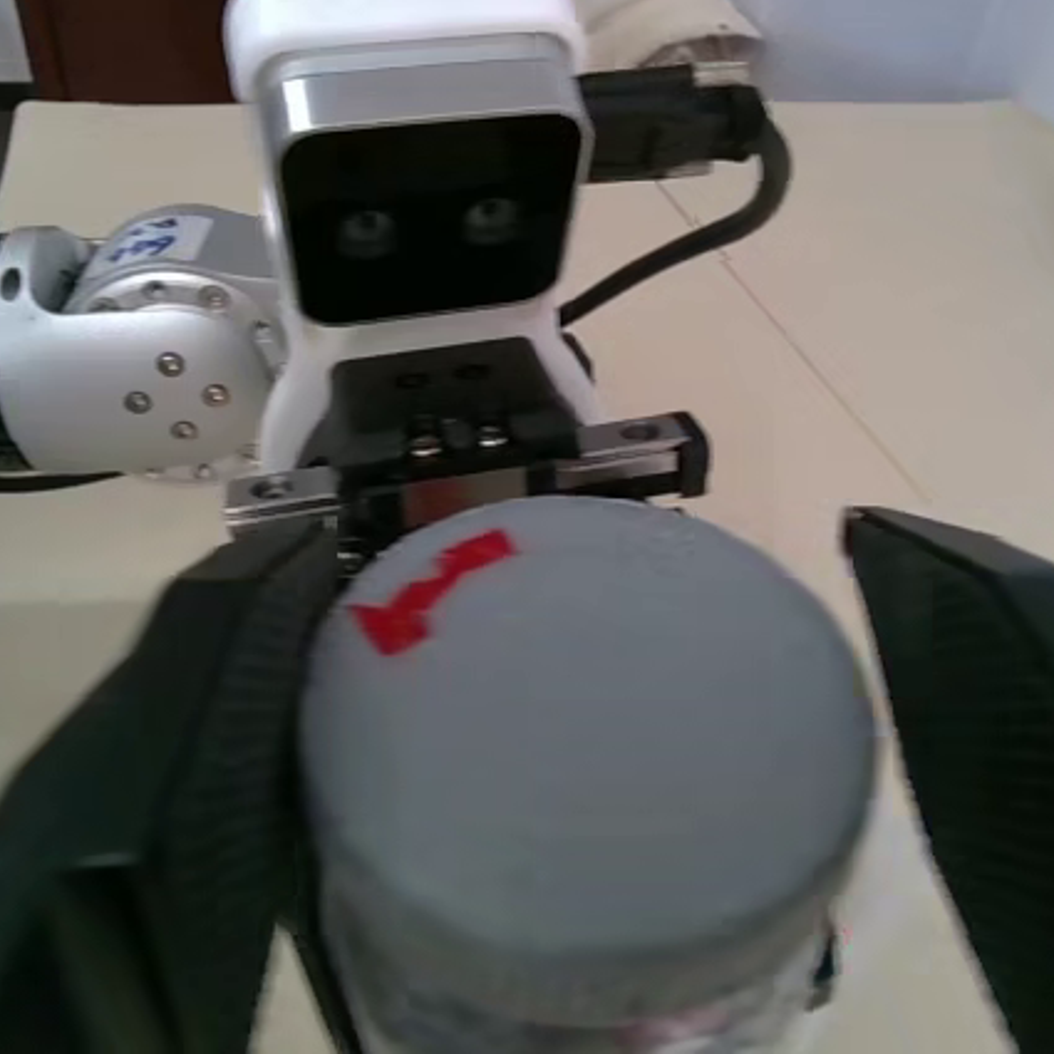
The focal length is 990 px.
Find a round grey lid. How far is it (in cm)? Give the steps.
Position in the image: (589, 725)
Endpoints: (306, 760), (871, 760)
Size in the image = 871 − 306 = 565 px
Physical size ≈ 4.4 cm
Distance from the camera = focal length × physical size ÷ size in the image = 990 × 4.4 ÷ 565 = 7.7 cm
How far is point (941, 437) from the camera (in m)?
0.47
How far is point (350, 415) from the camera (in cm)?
14.8
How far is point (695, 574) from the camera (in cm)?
8.9
